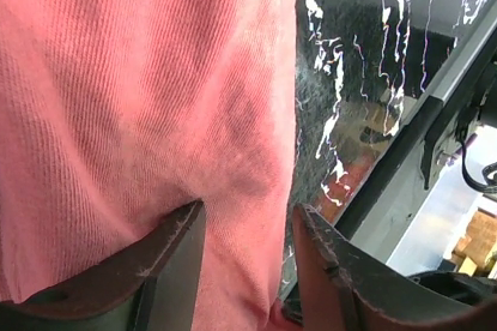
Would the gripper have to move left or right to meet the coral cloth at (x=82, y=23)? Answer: Left.
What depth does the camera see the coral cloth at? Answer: 9 cm.
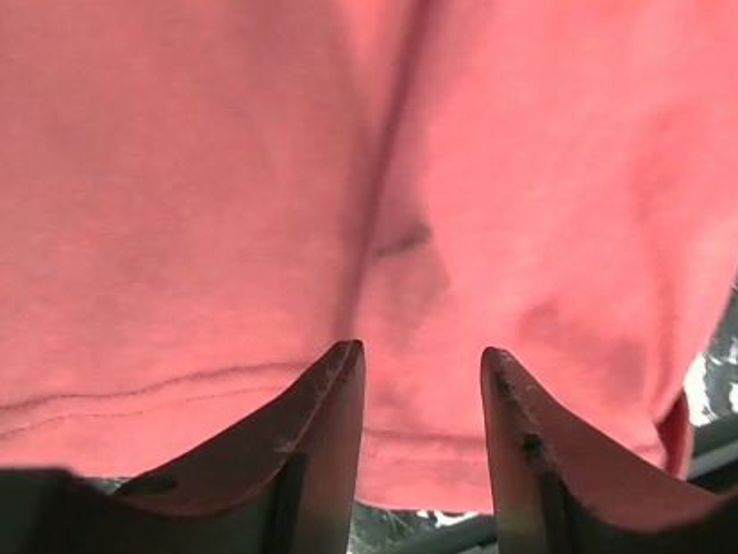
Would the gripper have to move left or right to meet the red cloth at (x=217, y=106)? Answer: Left.
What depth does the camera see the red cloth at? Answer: 15 cm.
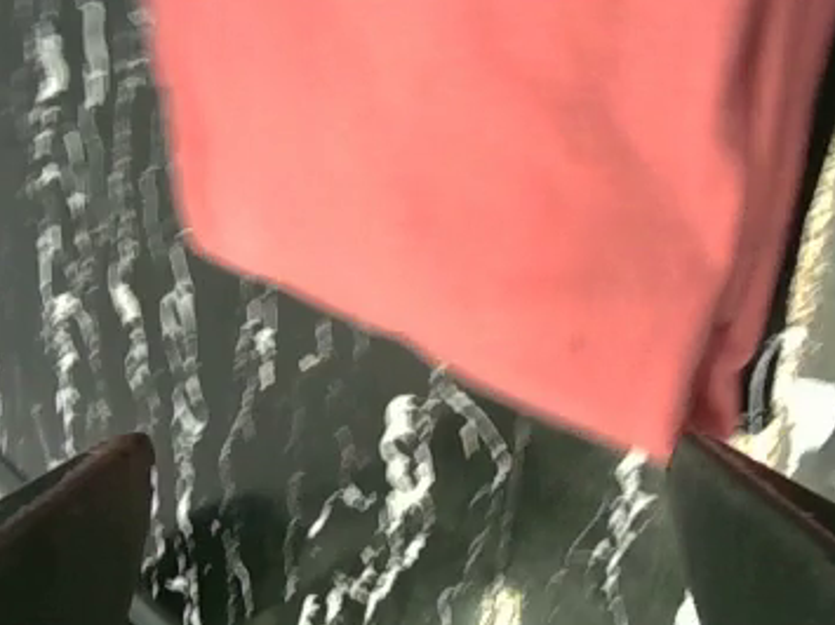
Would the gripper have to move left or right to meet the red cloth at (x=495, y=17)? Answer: Right.
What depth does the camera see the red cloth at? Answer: 25 cm.
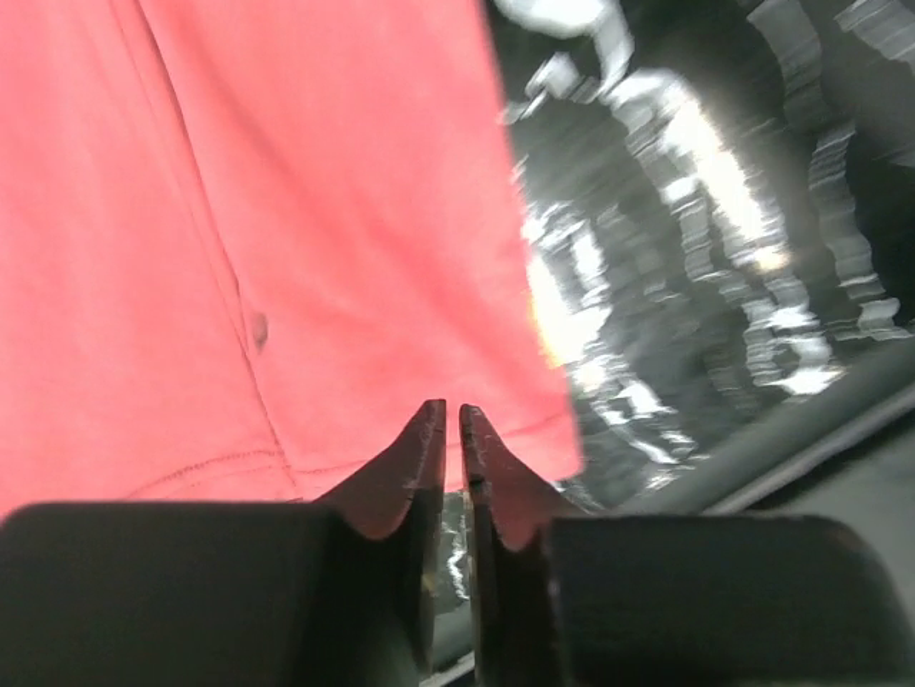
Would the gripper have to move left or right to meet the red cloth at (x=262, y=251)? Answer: Left.
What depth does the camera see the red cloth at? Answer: 18 cm.
